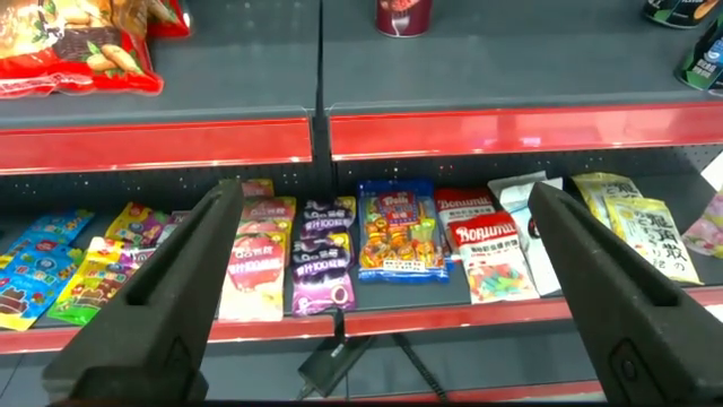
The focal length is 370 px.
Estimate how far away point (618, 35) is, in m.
0.410
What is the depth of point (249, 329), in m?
0.603
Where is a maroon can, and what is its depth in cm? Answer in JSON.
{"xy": [402, 23], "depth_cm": 39.9}
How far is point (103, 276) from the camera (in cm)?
65.9
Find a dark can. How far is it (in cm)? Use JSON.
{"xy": [698, 71], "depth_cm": 33.5}
